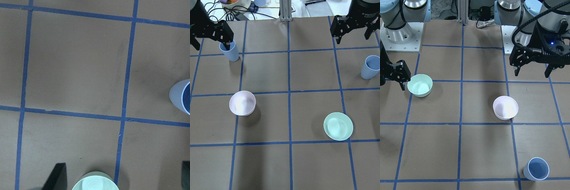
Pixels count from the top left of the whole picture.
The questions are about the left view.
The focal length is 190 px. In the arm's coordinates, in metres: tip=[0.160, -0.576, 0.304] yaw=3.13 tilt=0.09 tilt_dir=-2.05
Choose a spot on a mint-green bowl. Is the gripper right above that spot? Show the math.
Mint-green bowl: at (95, 185)
Where the gripper would land: (110, 119)
Error right in the picture ~ -0.040 m
Error up in the picture ~ -0.167 m
Picture right, in the arm's axes = (cos(yaw), sin(yaw)) = (cos(3.13), sin(3.13)) = (-1.000, 0.012)
Picture up, in the arm's axes = (-sin(yaw), cos(yaw)) = (-0.012, -1.000)
Move = error right * picture right + error up * picture up = -0.040 * (-1.000, 0.012) + (-0.167) * (-0.012, -1.000) = (0.042, 0.167) m
Target = tip + move = (0.160, -0.576) + (0.042, 0.167) = (0.202, -0.409) m
Length of the move = sqrt(0.042**2 + 0.167**2) = 0.172 m
Lined up (within 0.02 m)? 0.172 >= 0.02, so no
